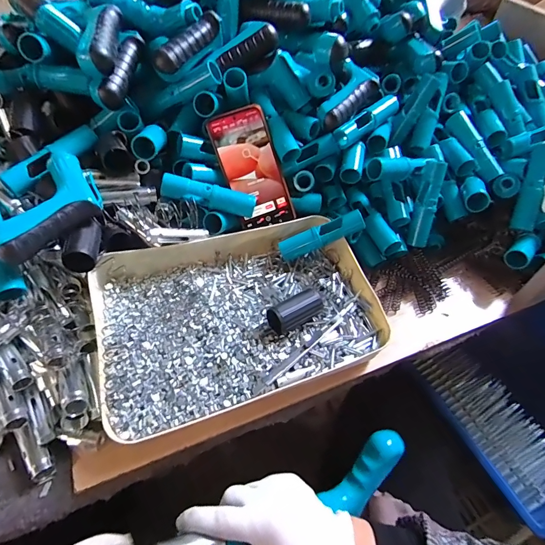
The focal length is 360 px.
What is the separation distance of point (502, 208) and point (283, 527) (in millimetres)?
511

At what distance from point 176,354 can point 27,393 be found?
0.522 feet

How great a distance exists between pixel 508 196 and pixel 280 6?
0.43 m

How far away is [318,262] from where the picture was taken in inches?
20.40

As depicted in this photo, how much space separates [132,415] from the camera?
14.11 inches

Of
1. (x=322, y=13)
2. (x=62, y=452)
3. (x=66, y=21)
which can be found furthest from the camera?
(x=322, y=13)

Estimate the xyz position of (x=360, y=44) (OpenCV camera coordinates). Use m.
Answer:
(0.140, -0.363, 0.573)

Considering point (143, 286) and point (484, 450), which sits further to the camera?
point (484, 450)

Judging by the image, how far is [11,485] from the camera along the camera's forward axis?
35.9cm

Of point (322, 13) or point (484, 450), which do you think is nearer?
point (322, 13)

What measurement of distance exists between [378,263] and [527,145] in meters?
0.28

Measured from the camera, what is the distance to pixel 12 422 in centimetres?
36.2

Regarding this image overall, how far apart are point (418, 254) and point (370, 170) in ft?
0.47

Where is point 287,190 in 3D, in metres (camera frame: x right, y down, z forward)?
(0.022, -0.116, 0.507)

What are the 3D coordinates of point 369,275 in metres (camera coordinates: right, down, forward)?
(0.143, 0.004, 0.535)

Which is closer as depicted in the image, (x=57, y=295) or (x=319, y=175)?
(x=57, y=295)

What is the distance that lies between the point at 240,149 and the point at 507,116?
0.42 meters

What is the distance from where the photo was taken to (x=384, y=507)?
0.48 m

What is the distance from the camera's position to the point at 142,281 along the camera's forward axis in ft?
1.54

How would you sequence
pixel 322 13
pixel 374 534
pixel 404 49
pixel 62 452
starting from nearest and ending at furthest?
pixel 374 534, pixel 62 452, pixel 322 13, pixel 404 49

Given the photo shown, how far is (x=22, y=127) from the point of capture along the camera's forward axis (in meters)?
0.45

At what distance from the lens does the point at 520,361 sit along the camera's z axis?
0.83m

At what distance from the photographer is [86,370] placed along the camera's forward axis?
389 mm
